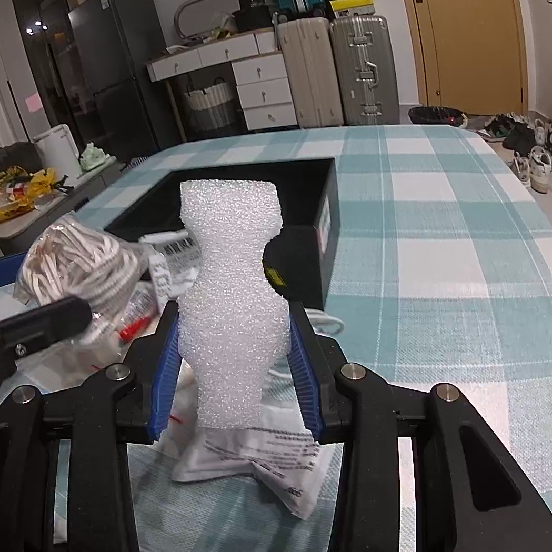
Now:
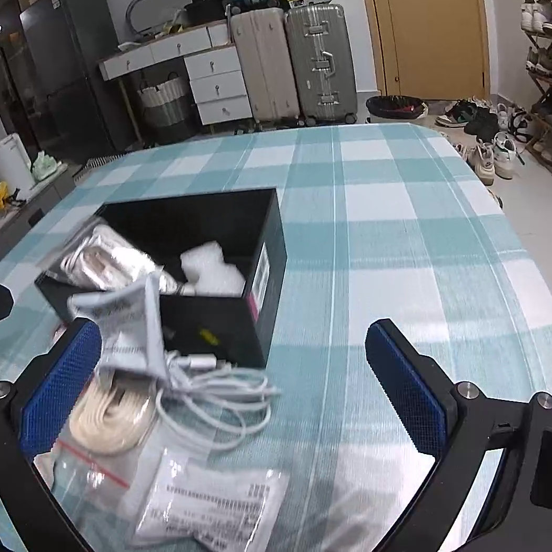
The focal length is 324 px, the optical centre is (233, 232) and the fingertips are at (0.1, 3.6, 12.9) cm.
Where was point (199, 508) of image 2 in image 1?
[255, 441]
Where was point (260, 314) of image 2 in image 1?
[324, 256]
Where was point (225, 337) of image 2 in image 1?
[290, 277]
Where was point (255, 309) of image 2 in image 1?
[320, 247]
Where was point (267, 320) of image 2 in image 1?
[327, 267]
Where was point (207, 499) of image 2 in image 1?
[263, 432]
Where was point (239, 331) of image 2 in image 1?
[304, 270]
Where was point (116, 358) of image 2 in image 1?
[185, 289]
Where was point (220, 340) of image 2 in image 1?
[285, 281]
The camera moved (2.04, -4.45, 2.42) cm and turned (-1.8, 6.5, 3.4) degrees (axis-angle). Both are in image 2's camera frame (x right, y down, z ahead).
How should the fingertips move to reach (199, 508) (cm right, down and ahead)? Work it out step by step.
Match in image 1: (255, 441)
Lens distortion: too large to triangulate
Estimated depth ≈ 13.2 cm
Right of the camera ≈ -2.0 cm
Down from the camera ≈ 15.6 cm
Offset = (right, down, depth) − fingertips = (-2.0, 15.6, 13.2) − (0.1, 3.6, 12.9) = (-2.1, 12.0, 0.3) cm
Between the fingers? no
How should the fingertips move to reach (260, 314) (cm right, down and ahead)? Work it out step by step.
Match in image 1: (324, 256)
Lens distortion: small
Corrected for the turn = (324, 256) rotated by (1.8, -6.5, -3.4) degrees = (286, 241)
Shift in y = 241 − 314 = -73 px
Pixels from centre = 241 − 232 = 9 px
Depth = (focal length × move down − pixels from centre × move ahead) / shift = (324 × (-4.45) − 9 × 2.42) / (-73) = (-1441.8 − 21.78) / (-73) = -1463.58 / (-73) = 20.0 cm
Right of the camera = (x − centre x) × depth / focal length = (260 − 233) × 20.0 / 324 = 1.7 cm
Down from the camera = (y − centre y) × depth / focal length = (314 − 232) × 20.0 / 324 = 5.1 cm
Offset = (right, down, depth) − fingertips = (1.7, 5.1, 20.0) − (0.1, 3.6, 12.9) = (1.6, 1.5, 7.1) cm
Between the fingers? no
